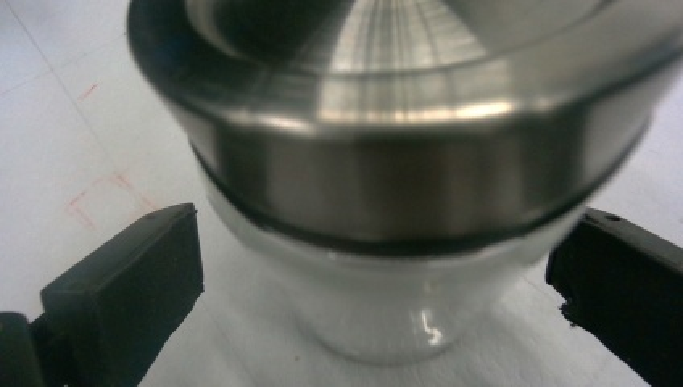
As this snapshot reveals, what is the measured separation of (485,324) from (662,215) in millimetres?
83

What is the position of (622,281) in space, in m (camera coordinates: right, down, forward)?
(0.056, 0.017, 0.069)

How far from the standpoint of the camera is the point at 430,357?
0.370 ft

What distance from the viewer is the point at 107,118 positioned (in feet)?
0.624

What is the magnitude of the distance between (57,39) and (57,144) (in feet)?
0.348

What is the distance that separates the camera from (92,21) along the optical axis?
0.807ft

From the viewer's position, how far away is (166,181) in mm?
163

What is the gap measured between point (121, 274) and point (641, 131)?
203mm

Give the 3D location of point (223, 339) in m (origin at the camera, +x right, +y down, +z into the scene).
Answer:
(-0.041, 0.051, 0.122)

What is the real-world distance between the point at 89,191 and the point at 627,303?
0.200 m

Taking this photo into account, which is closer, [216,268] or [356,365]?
[356,365]

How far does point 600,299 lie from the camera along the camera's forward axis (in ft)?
0.241

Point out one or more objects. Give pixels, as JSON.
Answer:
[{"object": "jar", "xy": [387, 162]}]

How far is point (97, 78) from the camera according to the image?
0.210 meters

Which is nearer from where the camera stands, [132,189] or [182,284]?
[182,284]

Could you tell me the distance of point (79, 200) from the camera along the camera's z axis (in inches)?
6.34

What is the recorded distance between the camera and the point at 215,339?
0.122 meters
